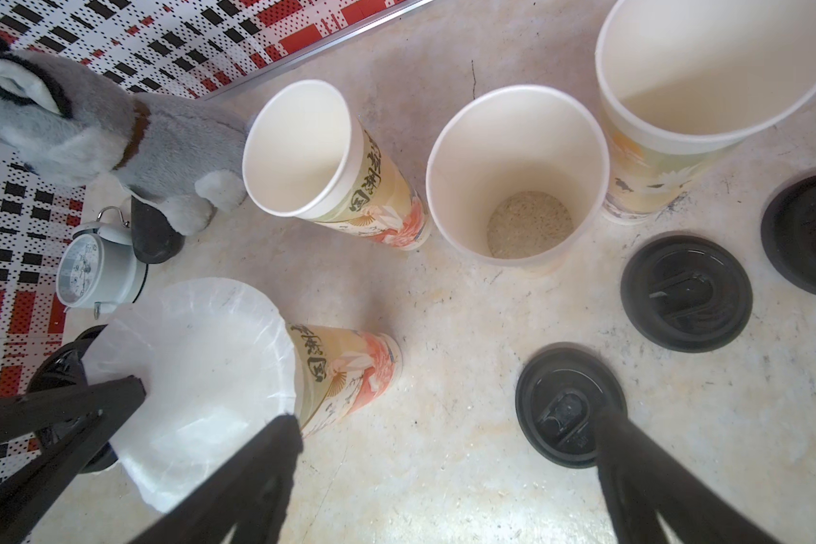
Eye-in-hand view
Question: Making a collage where they overlap and the real depth order is kept, which of the cup at (716,51) or the black round plastic lid at (566,384) goes in front?
Answer: the cup

Question: If you traced a finger across the picture starting from its right side, would it hit the black round plastic lid at (566,384) after the cup at (716,51)?
Answer: yes

Question: Counting sideways only, which of the black round plastic lid at (566,384) or the cup at (716,51) sits farther from the left side of the frame?
Answer: the cup

Question: Starting at the camera, which would the arm touch after the shorter straight move, the black round plastic lid at (566,384) or the cup at (716,51)?
Answer: the cup

